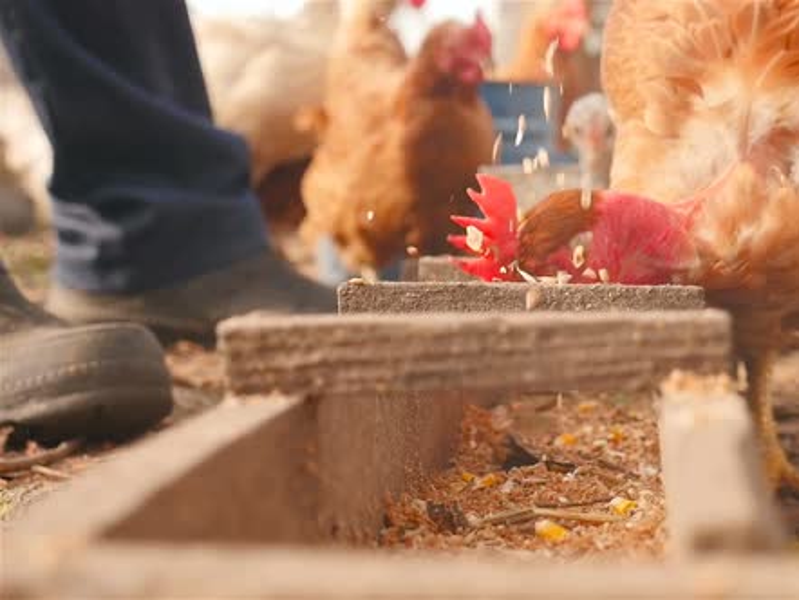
Relative to the camera, the wooden plank at pixel [469, 351] sits at a depth of 28.1 inches.
Straight-line distance, the wooden plank at pixel [469, 351] to the black boot at pixel [203, 299]: 28.3 inches.
As far as I can tell, the black boot at pixel [203, 299] is 54.6 inches from the camera.
The straight-line distance between point [340, 165] and point [575, 367] is 37.4 inches.
Between point [575, 367] and point [340, 165], the object deeper in the scene is point [340, 165].
